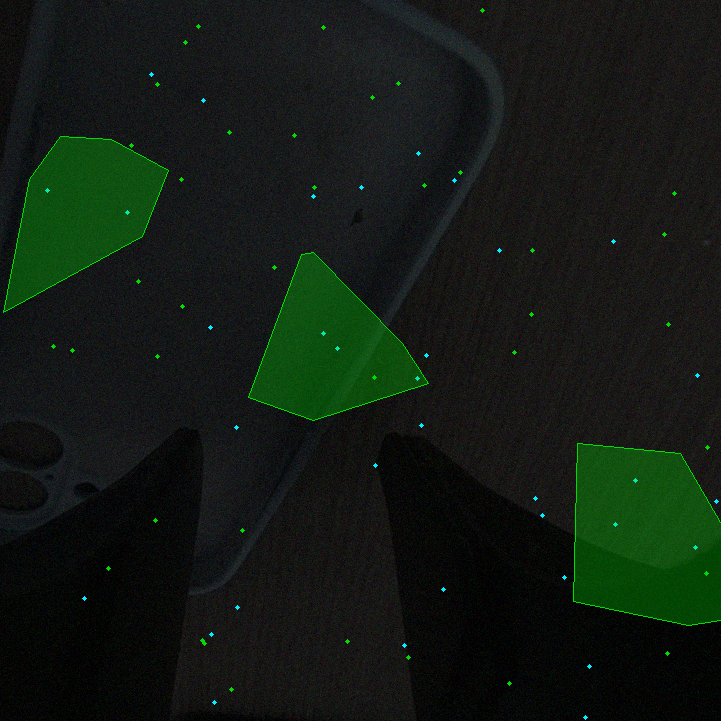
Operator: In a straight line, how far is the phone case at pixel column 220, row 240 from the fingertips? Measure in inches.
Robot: Around 1.9 inches, I'd say.
